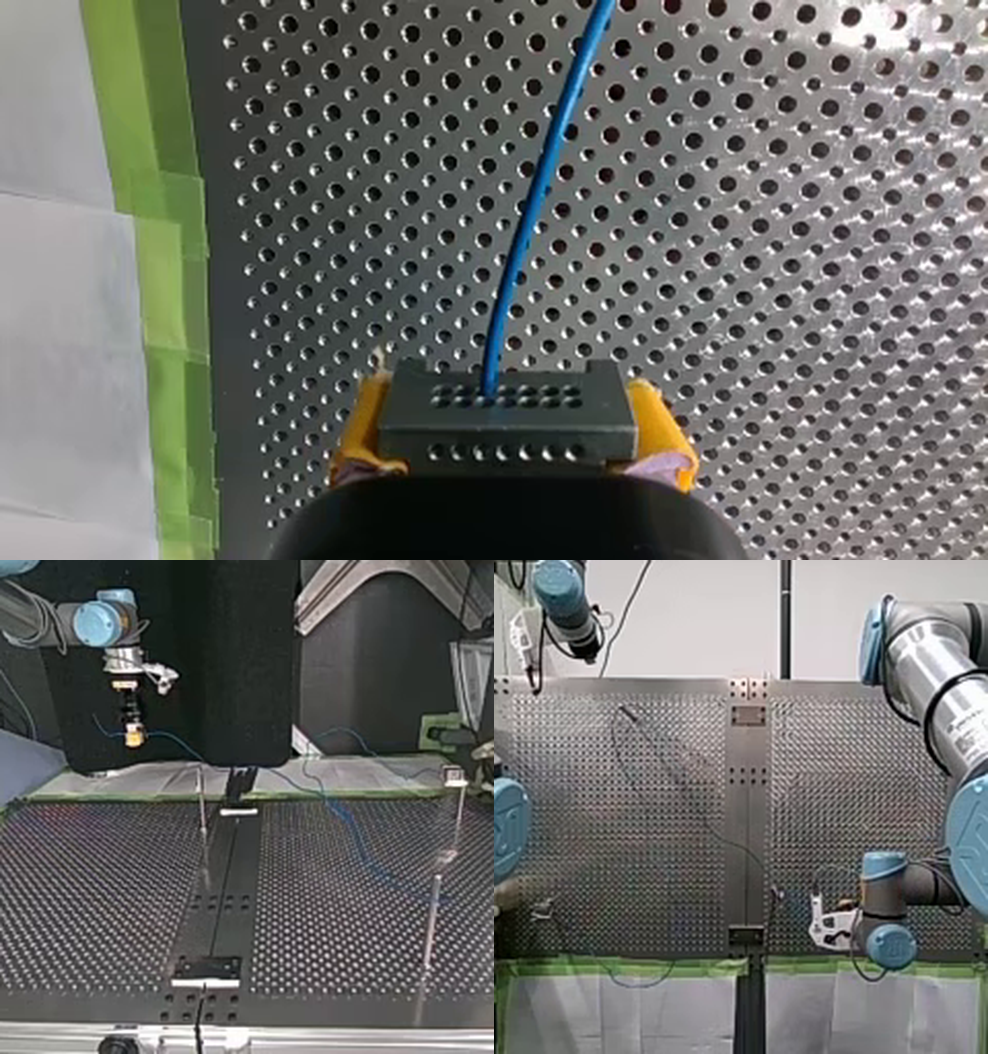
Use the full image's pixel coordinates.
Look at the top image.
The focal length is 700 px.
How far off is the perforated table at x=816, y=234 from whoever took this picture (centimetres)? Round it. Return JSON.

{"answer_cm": 36}

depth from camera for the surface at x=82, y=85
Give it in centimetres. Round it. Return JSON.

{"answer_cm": 36}

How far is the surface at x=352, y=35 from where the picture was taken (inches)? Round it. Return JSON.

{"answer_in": 13}

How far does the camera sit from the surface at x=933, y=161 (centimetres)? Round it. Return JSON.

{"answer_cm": 34}

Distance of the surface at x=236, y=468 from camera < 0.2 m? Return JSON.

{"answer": false}

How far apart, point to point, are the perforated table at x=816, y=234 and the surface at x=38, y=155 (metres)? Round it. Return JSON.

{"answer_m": 0.41}

